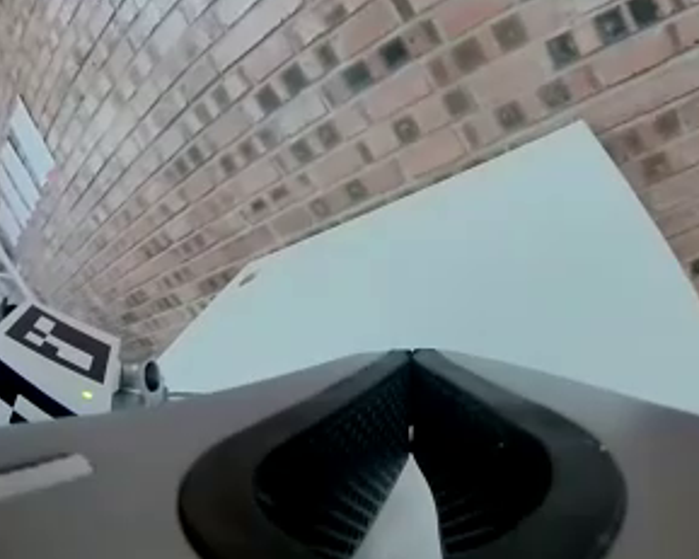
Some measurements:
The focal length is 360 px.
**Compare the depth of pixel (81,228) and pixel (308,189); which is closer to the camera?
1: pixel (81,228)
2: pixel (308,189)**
2: pixel (308,189)

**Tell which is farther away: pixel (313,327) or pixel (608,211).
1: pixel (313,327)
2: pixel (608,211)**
1: pixel (313,327)

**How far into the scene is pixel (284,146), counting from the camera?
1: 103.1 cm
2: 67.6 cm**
2: 67.6 cm

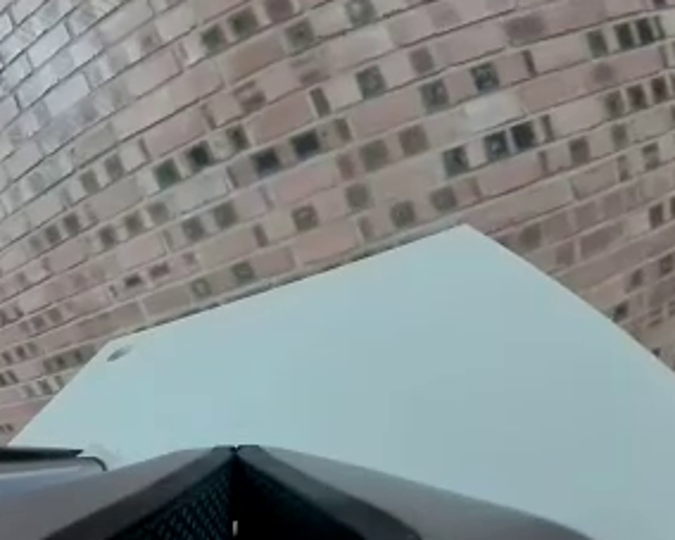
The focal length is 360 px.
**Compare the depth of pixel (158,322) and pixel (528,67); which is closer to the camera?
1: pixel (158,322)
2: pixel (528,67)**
2: pixel (528,67)

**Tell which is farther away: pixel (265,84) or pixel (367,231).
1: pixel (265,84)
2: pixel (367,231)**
2: pixel (367,231)

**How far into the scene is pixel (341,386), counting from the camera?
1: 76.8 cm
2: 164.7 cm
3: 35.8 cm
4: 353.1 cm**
3: 35.8 cm

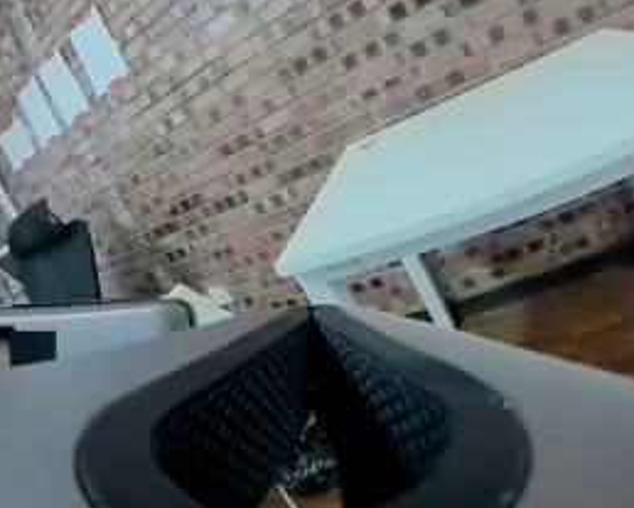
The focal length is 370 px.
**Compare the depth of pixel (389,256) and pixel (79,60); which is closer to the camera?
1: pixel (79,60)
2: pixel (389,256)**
2: pixel (389,256)

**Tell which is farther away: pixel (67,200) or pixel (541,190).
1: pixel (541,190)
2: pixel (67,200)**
2: pixel (67,200)

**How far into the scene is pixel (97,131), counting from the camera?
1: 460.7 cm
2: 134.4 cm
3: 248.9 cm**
2: 134.4 cm

